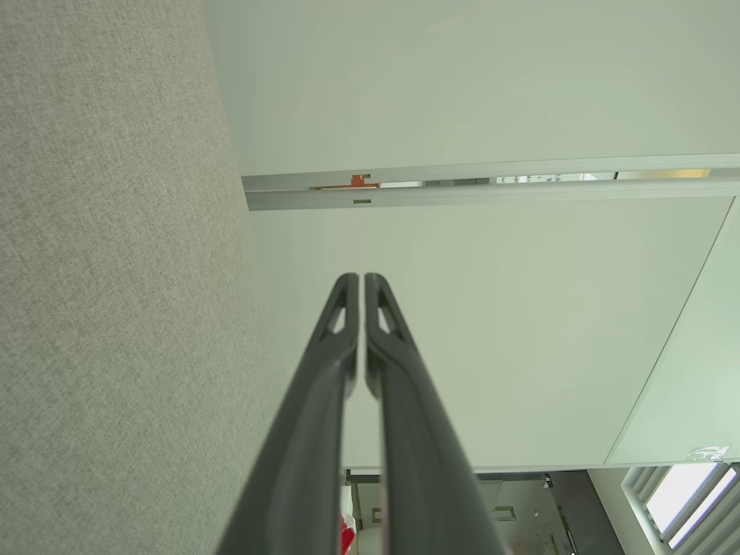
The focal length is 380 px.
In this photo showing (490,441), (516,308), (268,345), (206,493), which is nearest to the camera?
(206,493)

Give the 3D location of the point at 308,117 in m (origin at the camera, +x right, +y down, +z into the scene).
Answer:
(-0.110, -0.289, 0.662)

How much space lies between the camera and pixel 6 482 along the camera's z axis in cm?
13.8

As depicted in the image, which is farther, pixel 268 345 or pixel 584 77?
pixel 584 77

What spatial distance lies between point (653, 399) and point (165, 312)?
1.254m

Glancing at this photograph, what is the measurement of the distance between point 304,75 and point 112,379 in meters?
0.588

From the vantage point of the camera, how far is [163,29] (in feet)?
0.799

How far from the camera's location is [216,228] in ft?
1.057

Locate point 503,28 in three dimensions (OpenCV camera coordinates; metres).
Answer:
(0.211, -0.393, 0.584)

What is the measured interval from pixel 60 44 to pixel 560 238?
0.824 meters

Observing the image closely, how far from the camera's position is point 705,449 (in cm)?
114.7

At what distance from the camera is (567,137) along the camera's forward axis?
2.224ft

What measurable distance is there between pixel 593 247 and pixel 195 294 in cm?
79.1

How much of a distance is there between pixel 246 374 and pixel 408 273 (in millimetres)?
514

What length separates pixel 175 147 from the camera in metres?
0.256

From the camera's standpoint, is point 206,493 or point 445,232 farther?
point 445,232

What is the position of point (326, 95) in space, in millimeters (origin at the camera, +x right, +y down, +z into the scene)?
(-76, -318, 641)

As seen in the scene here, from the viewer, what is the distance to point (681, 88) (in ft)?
2.063

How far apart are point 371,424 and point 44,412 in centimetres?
97.6

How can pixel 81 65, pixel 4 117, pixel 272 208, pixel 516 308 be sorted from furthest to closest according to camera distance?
pixel 516 308
pixel 272 208
pixel 81 65
pixel 4 117

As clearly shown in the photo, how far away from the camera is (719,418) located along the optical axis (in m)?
1.078

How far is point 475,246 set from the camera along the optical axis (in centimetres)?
79.8

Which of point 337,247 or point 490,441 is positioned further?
point 490,441
